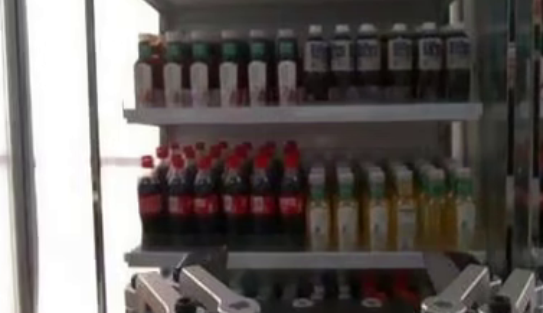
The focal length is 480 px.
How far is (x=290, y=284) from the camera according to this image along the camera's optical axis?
1347mm

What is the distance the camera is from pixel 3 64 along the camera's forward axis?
1849 mm

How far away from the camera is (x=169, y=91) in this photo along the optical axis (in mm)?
1211

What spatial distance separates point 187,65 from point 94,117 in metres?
0.262

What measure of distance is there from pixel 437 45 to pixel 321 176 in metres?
0.431

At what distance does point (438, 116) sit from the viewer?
1120 millimetres

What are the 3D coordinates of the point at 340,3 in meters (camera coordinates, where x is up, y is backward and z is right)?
(0.451, -1.382, 0.206)

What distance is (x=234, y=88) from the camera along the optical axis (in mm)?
1192

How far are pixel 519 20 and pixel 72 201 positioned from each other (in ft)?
5.388

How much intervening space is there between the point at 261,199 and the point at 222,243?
14.8 cm

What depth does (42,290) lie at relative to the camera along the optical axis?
1.929m

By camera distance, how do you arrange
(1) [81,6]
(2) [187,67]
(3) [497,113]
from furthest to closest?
(1) [81,6] → (2) [187,67] → (3) [497,113]

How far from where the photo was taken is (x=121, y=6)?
170.9cm

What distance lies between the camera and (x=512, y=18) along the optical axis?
3.216ft

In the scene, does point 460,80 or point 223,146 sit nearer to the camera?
point 460,80

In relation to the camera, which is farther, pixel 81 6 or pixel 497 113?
pixel 81 6

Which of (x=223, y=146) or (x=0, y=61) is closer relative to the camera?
(x=223, y=146)

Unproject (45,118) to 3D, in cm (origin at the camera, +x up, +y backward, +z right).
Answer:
(14.4, -185.4, -86.1)

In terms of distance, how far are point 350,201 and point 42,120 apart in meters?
1.297

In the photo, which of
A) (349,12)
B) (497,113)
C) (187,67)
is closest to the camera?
(497,113)

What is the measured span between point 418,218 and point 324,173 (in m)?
0.256

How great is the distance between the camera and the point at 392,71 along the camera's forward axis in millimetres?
1163

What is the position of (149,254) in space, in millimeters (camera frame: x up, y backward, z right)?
(-241, -1202, -301)
